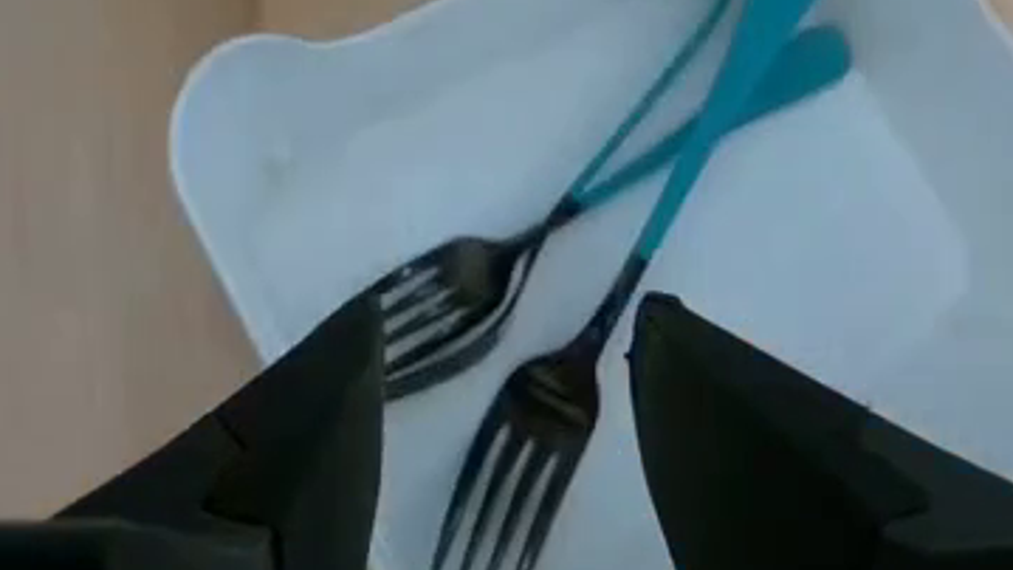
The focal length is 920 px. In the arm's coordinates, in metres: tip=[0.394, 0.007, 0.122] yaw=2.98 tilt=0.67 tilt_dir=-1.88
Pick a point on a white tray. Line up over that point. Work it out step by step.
White tray: pixel (986, 252)
Spot straight below the gripper: (416, 396)
Gap right in the picture ≈ 0.158 m
Gap up in the picture ≈ 0.041 m
Picture right, in the arm's axes = (cos(yaw), sin(yaw)) = (cos(2.98), sin(2.98)) = (-0.987, 0.161)
Picture up, in the arm's axes = (-sin(yaw), cos(yaw)) = (-0.161, -0.987)
Move = gap right × picture right + gap up × picture up = 0.158 × (-0.987, 0.161) + 0.041 × (-0.161, -0.987) = (-0.163, -0.015) m
Target = tip + move = (0.394, 0.007) + (-0.163, -0.015) = (0.231, -0.008) m
Distance to move = √((-0.163)² + (-0.015)²) = 0.164 m
Lined up before the move (within 0.02 m)? 0.164 ≥ 0.02, so no
